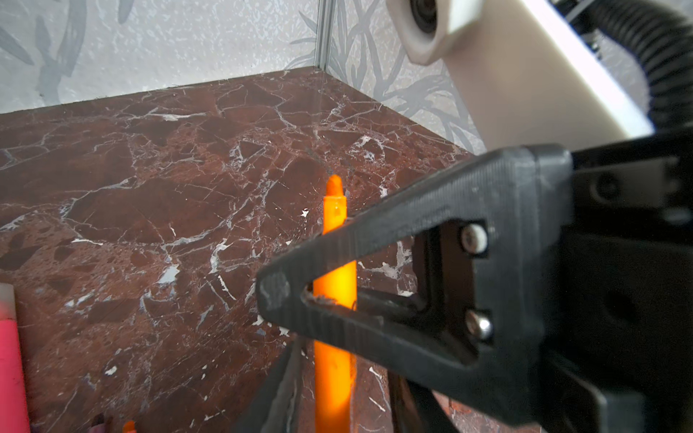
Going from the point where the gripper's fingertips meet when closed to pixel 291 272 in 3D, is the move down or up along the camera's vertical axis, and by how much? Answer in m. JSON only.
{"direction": "up", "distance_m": 0.034}

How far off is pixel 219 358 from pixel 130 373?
0.200 feet

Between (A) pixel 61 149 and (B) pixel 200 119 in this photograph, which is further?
(B) pixel 200 119

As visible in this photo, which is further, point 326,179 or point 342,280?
point 326,179

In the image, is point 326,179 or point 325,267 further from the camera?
point 326,179

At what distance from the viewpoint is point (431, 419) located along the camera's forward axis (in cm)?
6.0

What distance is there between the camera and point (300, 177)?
371 millimetres

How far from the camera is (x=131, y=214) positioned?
273 millimetres

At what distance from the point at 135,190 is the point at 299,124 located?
0.280 metres

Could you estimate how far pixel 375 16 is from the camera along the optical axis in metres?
0.618

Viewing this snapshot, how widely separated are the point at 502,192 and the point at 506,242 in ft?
0.038

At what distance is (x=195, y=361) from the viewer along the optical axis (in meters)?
0.196

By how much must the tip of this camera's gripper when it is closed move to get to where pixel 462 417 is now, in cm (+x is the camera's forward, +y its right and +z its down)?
(11.3, 10.1, 11.0)

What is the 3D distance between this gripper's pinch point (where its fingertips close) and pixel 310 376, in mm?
138

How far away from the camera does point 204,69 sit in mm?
538

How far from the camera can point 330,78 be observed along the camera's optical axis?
0.671 m

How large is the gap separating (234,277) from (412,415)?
0.227m

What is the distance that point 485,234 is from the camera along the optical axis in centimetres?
6.3

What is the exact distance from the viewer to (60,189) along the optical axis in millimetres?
276

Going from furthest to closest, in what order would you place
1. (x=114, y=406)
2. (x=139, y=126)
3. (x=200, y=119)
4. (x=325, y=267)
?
(x=200, y=119), (x=139, y=126), (x=114, y=406), (x=325, y=267)

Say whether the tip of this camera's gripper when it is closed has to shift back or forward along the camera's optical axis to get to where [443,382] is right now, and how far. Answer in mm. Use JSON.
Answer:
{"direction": "back", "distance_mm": 27}

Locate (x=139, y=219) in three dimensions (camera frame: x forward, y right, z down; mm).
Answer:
(271, -229, 5)

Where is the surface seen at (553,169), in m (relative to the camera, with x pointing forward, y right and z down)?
(0.060, 0.051, -0.010)

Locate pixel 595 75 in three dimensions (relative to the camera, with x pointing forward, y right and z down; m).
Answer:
(0.065, 0.067, -0.035)

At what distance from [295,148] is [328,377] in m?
0.379

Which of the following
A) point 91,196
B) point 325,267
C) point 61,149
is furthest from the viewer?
point 61,149

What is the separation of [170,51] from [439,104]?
59.6 centimetres
